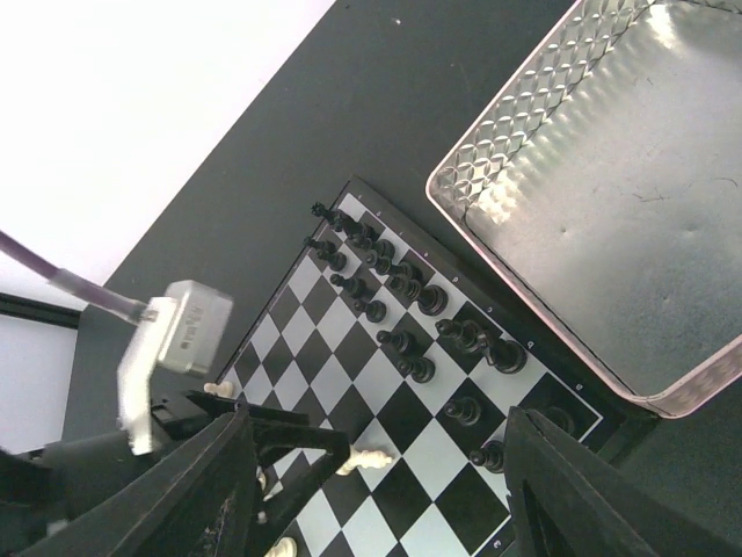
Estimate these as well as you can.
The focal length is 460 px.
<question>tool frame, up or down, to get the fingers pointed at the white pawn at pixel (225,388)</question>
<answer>In the tool frame, pointing straight at the white pawn at pixel (225,388) requires the gripper to move down.</answer>
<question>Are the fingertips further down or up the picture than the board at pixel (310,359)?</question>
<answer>In the picture, the fingertips appear further down.</answer>
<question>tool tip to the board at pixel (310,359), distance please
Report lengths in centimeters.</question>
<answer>The Euclidean distance from the gripper fingertips to the board at pixel (310,359) is 25.7 centimeters.</answer>
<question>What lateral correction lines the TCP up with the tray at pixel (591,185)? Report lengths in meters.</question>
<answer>Lining my fingers up with the tray at pixel (591,185) takes a sideways move of 0.119 meters to the right.</answer>
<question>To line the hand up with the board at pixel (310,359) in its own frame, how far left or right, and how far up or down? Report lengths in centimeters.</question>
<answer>The sideways and vertical offset from the gripper's axis to the board at pixel (310,359) is 5.0 centimeters to the left and 13.4 centimeters down.</answer>
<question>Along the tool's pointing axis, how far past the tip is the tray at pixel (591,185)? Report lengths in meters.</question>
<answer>Counting only the direction the gripper points, the tray at pixel (591,185) is ahead of the jaw tips by 0.180 meters.</answer>
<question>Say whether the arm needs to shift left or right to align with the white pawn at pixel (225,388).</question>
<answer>Horizontally, the white pawn at pixel (225,388) is offset from the gripper to the left.</answer>
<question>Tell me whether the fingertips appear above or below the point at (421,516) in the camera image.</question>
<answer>In the camera image, the fingertips are above the point at (421,516).</answer>
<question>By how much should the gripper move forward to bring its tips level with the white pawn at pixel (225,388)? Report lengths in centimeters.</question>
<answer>Moving straight along its axis, the tool tip reaches the level of the white pawn at pixel (225,388) after 24.8 centimeters.</answer>
